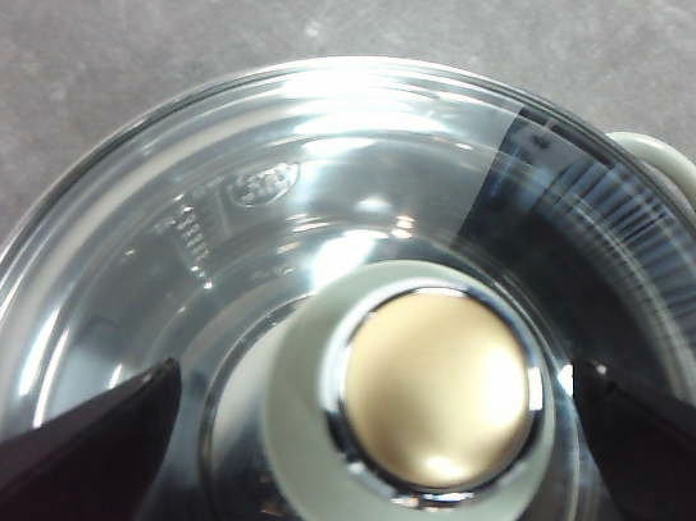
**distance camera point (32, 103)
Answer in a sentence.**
The camera is separated from point (32, 103) by 34.9 cm.

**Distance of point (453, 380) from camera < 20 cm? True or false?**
True.

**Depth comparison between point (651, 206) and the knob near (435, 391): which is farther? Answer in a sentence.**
Seen from the camera, of point (651, 206) and the knob near (435, 391) the further one is point (651, 206).

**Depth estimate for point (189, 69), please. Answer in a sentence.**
Point (189, 69) is at a depth of 36.4 cm.

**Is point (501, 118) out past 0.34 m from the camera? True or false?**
False.

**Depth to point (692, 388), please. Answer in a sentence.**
Measured from the camera, point (692, 388) is 19.0 cm away.

